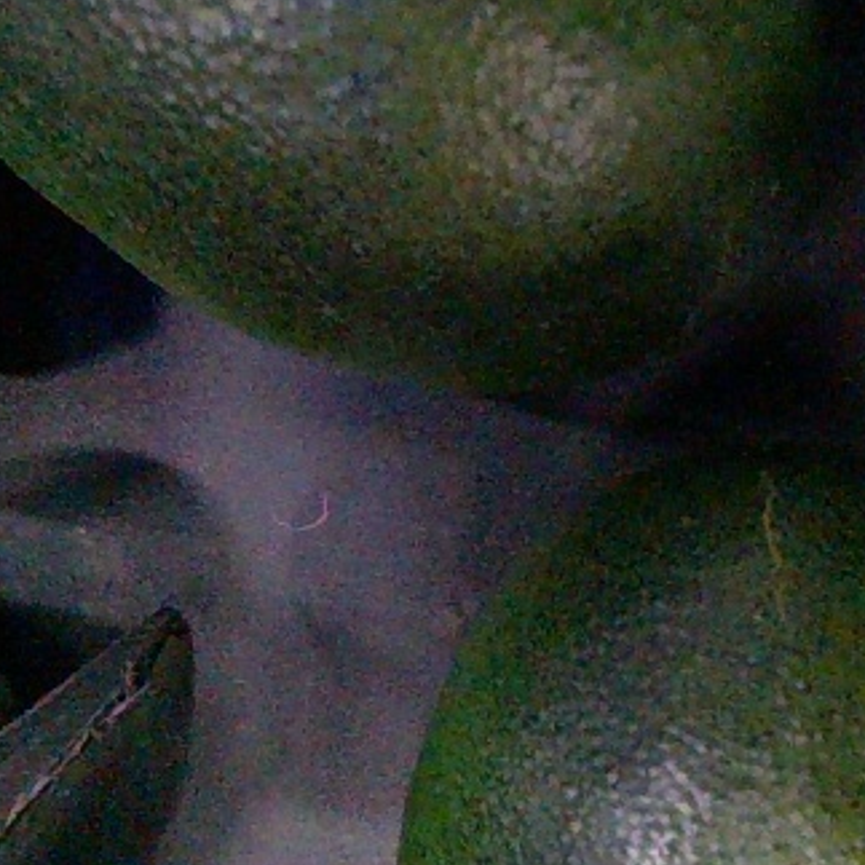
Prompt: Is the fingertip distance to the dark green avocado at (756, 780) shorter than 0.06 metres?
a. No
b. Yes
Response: b

